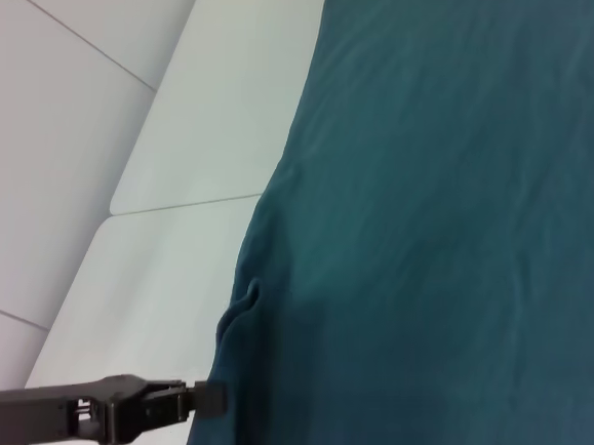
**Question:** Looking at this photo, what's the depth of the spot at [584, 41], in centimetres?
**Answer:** Around 41.9 centimetres.

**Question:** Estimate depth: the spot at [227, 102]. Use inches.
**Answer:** It's about 29.7 inches away.

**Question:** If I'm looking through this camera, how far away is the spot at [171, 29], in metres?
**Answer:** 0.961 metres, roughly.

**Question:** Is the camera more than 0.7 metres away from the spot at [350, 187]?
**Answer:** no

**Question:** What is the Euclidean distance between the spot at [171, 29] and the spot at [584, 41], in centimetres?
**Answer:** roughly 68.8 centimetres

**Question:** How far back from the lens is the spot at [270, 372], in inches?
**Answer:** 19.0 inches, roughly.

